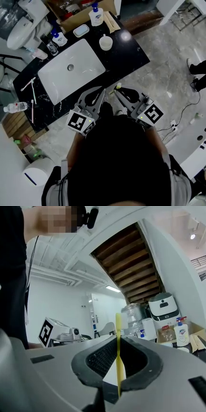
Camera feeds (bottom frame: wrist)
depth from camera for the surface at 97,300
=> 3.097 meters
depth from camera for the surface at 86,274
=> 2.105 meters
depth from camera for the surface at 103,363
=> 0.080 meters
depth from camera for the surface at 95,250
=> 1.542 meters
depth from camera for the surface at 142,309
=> 1.593 meters
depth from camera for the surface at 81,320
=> 2.498 meters
